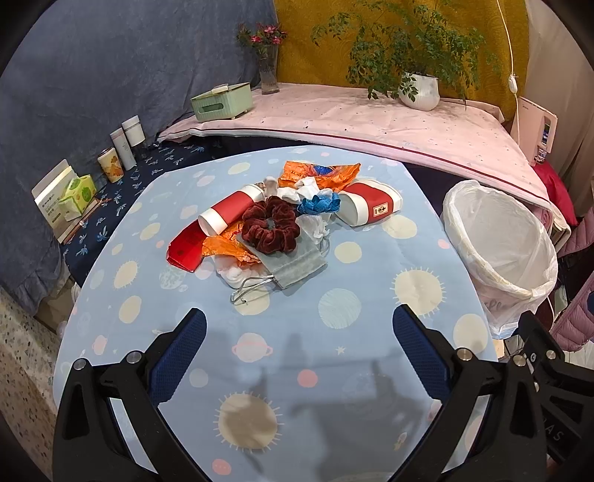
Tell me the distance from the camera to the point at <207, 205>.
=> ~16 inches
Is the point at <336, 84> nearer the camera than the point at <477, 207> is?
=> No
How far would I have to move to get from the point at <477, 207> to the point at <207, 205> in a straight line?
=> ~21 inches
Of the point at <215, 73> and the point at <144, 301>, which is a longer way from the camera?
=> The point at <215, 73>
